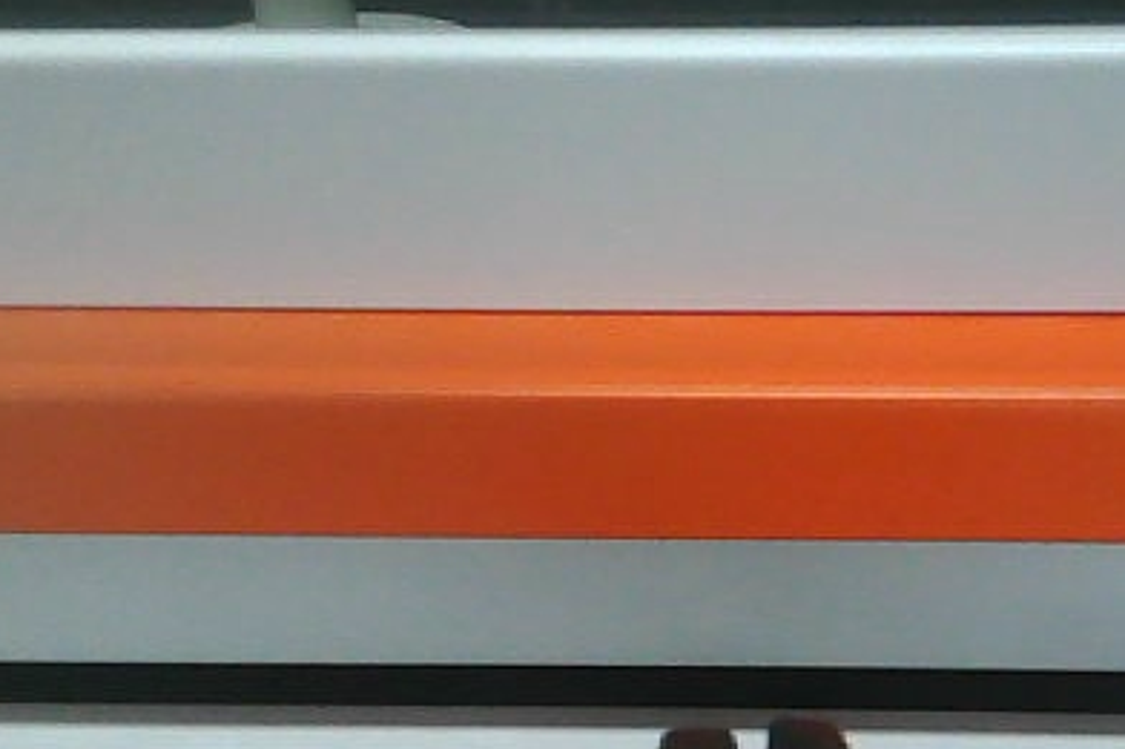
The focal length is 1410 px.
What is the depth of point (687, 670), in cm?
24.8
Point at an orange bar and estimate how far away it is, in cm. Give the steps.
Pixel: (334, 423)
Opposite edges: (745, 538), (747, 317)
Apparent size = √((747 − 745)² + (538 − 317)²) = 221 px
Actual size ≈ 3.2 cm
Distance from the camera = focal length × actual size ÷ apparent size = 1410 × 3.2 ÷ 221 = 20.4 cm
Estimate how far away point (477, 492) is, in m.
0.200
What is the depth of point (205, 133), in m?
0.195
